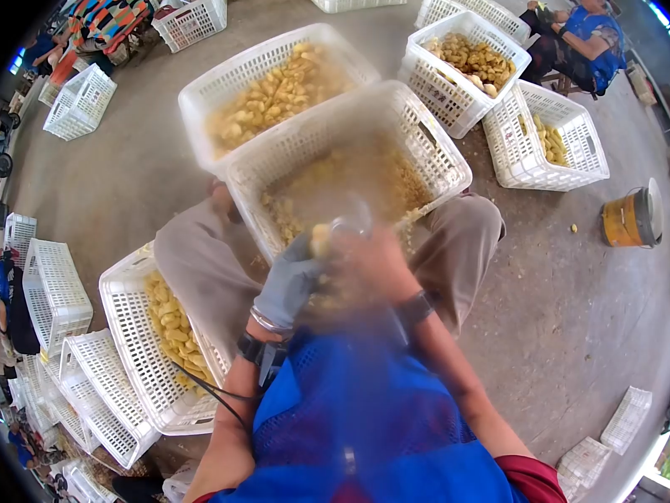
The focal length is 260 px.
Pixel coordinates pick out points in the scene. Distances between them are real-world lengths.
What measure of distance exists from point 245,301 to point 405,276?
27.5 centimetres

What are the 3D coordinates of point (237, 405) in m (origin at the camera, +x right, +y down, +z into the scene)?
(-0.146, 0.219, 0.304)

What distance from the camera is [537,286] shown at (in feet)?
2.674

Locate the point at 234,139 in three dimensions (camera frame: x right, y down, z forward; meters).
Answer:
(-0.313, -0.342, 0.695)

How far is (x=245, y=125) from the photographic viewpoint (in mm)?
705

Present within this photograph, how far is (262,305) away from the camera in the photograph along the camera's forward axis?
34.6cm

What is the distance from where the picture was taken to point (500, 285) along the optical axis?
0.813m

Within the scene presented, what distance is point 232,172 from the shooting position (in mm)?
576

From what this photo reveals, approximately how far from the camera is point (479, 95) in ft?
1.947

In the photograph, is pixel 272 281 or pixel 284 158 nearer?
pixel 272 281

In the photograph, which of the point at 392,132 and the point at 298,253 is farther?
the point at 392,132

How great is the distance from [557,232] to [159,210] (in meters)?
1.665

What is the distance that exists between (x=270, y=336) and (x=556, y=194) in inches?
49.61

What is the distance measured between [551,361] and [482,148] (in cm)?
101.4

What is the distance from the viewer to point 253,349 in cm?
33.4

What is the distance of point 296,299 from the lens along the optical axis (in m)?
0.358

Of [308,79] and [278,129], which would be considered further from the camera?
[308,79]

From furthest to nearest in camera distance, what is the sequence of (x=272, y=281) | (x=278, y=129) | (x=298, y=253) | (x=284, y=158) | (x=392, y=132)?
(x=392, y=132)
(x=284, y=158)
(x=278, y=129)
(x=298, y=253)
(x=272, y=281)

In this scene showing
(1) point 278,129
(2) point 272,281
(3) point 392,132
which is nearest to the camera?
(2) point 272,281

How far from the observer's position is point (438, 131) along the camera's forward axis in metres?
0.556

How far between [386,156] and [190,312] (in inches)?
29.35

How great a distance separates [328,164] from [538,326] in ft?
3.492

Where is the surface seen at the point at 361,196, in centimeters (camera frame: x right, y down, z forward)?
(8.9, -18.6, 85.8)
